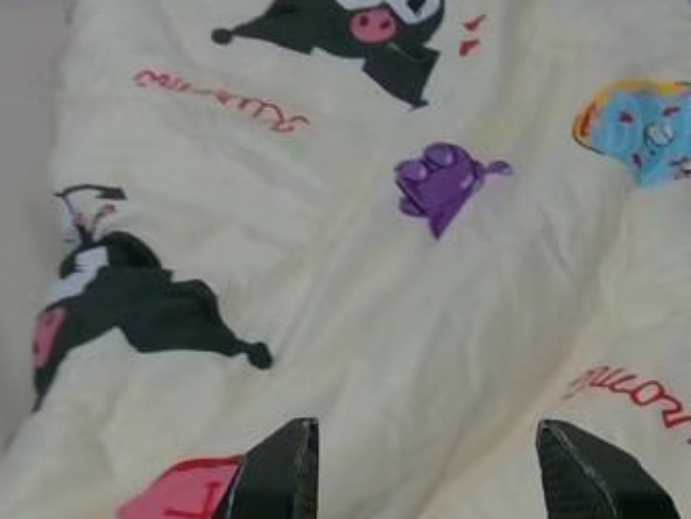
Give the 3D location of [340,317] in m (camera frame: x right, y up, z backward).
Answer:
(-0.003, -0.036, -0.510)

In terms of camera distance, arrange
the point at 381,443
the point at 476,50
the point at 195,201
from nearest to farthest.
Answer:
the point at 381,443 < the point at 195,201 < the point at 476,50

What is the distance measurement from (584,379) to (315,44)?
1.372 ft

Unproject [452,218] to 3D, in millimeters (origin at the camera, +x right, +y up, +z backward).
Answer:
(71, 27, -561)

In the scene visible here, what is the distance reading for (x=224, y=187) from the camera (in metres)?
0.610

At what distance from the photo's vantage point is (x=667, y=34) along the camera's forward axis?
2.293 feet

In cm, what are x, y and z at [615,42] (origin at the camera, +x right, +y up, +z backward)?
(22.0, 17.6, -69.8)

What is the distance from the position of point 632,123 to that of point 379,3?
0.885ft

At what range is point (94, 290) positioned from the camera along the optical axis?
1.735ft

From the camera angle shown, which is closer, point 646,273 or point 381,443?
point 381,443

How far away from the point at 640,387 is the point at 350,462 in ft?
0.564

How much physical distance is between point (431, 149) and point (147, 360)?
265 millimetres

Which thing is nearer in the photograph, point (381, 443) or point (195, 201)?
point (381, 443)

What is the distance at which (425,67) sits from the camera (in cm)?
72.3

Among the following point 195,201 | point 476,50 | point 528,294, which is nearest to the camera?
point 528,294

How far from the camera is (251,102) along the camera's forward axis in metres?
0.697

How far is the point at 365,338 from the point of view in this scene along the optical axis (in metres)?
0.480

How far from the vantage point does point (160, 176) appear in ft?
2.011

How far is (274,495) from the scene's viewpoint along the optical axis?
86mm

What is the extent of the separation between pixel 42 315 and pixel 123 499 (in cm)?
18.0

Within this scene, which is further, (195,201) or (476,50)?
(476,50)

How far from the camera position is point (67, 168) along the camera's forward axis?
24.60 inches

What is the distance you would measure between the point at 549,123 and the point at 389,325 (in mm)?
238
